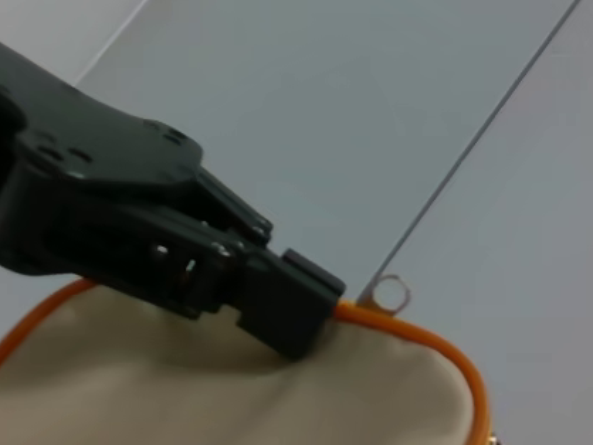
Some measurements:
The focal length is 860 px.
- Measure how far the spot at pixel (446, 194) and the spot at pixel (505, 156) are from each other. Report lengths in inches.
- 1.9 inches
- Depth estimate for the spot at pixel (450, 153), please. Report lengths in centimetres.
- 63.2 centimetres
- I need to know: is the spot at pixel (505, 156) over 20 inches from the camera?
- yes
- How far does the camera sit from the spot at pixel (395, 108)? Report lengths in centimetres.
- 67.0 centimetres
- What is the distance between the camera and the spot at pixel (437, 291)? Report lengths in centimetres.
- 59.0 centimetres
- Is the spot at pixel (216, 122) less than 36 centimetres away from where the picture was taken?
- no
